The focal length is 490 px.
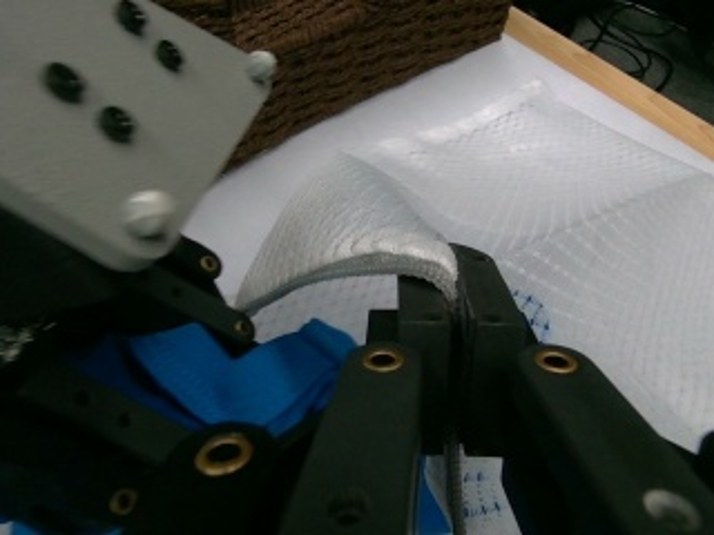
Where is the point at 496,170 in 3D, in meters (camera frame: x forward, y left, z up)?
(0.294, -0.086, 0.060)

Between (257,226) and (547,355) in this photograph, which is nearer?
(547,355)

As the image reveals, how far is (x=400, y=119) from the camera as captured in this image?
1.067 ft

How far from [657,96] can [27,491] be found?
44.6 cm

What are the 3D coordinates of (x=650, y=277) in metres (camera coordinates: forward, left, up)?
(0.252, -0.161, -0.006)

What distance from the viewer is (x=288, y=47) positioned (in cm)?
26.0

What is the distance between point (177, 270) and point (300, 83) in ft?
0.609

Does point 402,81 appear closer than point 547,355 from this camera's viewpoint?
No

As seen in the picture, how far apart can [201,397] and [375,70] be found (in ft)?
0.829

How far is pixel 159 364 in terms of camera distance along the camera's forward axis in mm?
124

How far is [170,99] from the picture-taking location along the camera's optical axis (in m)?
0.065

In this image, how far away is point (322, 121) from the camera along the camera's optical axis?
323 millimetres

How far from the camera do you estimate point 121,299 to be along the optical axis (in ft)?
0.347

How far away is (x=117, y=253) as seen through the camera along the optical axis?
0.178ft

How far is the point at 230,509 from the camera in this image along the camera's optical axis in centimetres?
6.0

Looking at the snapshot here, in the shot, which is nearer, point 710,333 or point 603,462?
point 603,462

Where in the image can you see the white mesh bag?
(619, 257)

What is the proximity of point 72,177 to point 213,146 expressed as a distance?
19 mm
